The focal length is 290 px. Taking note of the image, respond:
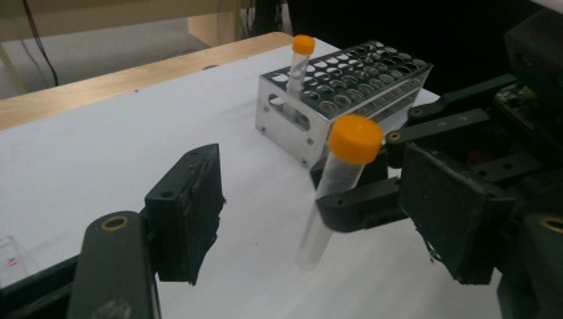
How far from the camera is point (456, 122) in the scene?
0.472 ft

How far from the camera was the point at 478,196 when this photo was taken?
0.218ft

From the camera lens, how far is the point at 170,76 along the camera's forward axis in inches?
18.67

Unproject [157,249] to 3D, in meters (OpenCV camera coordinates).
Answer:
(-0.032, 0.023, 0.074)

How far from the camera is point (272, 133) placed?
34.9 centimetres

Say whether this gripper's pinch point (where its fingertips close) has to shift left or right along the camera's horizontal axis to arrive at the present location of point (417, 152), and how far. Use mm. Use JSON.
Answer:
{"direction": "right", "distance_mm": 31}

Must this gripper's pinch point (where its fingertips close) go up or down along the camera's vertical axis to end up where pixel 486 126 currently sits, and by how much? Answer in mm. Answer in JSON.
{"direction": "up", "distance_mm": 18}

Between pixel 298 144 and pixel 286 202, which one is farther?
pixel 298 144

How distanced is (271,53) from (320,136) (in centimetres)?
30.4

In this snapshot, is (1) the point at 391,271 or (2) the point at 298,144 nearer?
(1) the point at 391,271

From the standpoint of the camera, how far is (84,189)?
270 millimetres

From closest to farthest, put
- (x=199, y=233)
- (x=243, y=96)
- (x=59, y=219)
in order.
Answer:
(x=199, y=233) → (x=59, y=219) → (x=243, y=96)

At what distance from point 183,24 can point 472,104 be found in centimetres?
260.4

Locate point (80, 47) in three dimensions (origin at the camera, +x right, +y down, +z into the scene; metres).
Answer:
(-1.309, -0.733, 1.865)

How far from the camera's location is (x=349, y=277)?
0.791 ft

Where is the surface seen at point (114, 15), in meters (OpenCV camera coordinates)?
(-0.769, -0.667, 1.323)

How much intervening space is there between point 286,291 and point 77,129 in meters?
0.291

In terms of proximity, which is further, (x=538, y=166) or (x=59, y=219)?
(x=59, y=219)

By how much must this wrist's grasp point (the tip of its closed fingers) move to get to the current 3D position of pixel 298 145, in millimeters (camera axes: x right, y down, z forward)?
(9, -18, 212)

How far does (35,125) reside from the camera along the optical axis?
32.2 cm

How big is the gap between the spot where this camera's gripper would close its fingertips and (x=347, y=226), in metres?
0.043

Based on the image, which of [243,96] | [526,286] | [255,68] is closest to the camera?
[526,286]

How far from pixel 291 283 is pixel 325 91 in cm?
20.0

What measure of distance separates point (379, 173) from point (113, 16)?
5.167 feet

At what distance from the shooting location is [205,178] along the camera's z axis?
87 millimetres

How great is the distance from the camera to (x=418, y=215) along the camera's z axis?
3.49 inches
